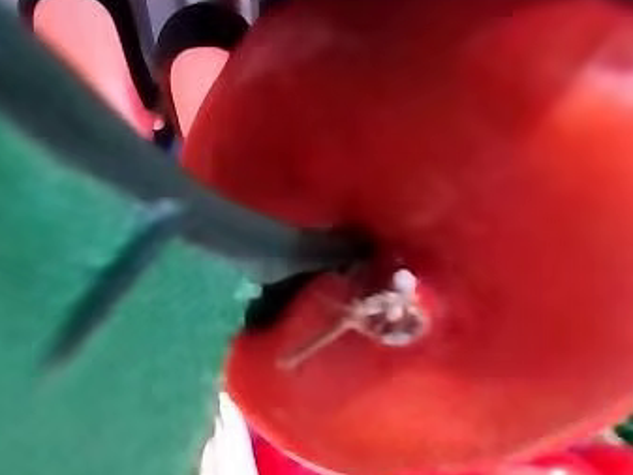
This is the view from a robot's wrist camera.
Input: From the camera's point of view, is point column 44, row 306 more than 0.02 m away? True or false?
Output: True
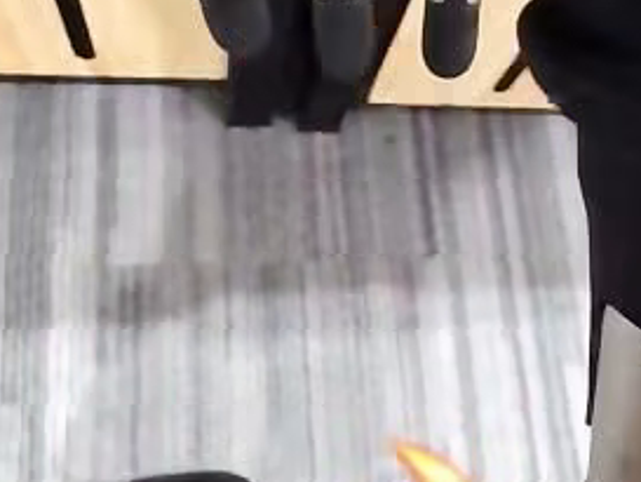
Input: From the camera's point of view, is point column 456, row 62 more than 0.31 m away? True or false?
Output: False
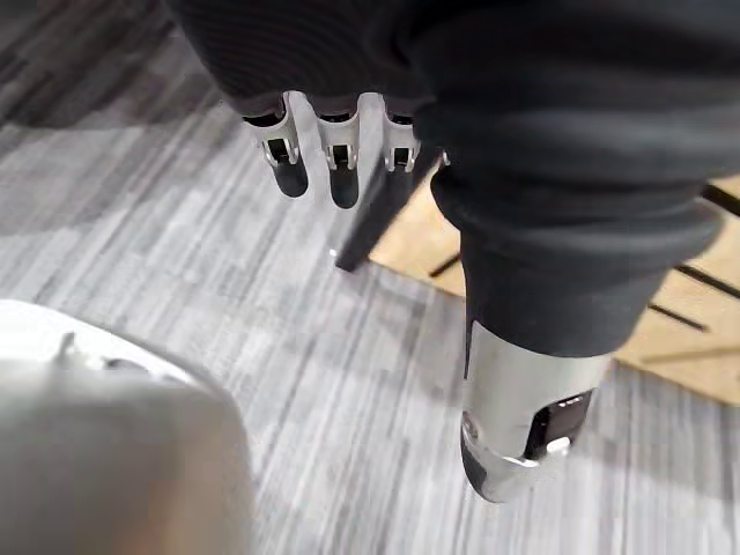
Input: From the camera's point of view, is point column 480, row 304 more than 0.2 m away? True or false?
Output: False
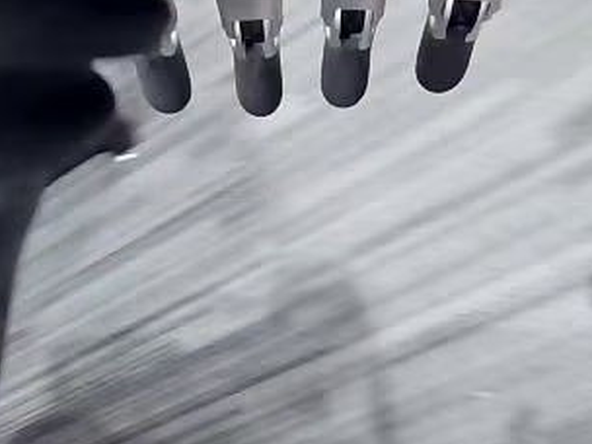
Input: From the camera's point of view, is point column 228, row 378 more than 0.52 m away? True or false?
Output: True
